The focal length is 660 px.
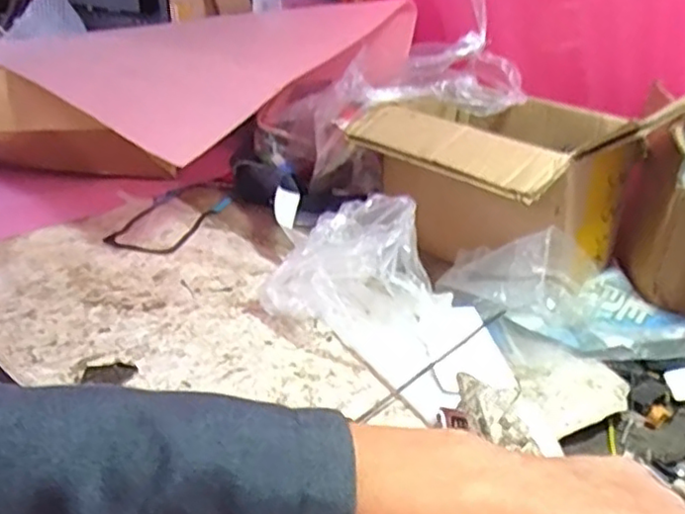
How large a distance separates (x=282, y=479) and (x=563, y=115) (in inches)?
20.01

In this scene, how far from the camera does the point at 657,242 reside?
559mm

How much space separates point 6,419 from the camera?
0.24 metres

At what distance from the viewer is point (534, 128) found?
667 millimetres

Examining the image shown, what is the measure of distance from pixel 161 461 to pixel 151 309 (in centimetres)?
32.5

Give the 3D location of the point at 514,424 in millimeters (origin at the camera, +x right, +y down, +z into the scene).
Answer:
(100, 98, 385)

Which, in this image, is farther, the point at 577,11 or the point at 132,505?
the point at 577,11

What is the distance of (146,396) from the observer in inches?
10.71

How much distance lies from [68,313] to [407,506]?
38.6 cm

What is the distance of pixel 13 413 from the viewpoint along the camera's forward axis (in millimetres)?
247

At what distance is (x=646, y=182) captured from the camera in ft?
2.01

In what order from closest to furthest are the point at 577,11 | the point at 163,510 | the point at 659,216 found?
1. the point at 163,510
2. the point at 659,216
3. the point at 577,11

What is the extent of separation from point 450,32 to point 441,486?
601 mm

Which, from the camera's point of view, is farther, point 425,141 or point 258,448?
point 425,141

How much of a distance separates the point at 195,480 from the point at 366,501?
63mm

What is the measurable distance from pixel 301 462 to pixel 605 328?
0.37 metres

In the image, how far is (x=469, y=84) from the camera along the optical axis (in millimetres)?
609

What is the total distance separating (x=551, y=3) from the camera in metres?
0.69

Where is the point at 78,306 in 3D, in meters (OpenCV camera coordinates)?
(-0.219, 0.042, 0.549)

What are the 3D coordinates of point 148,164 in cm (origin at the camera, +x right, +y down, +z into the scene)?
(-24.3, -11.6, 82.9)

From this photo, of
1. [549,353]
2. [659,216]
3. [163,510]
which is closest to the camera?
[163,510]

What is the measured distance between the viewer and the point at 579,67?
713 millimetres
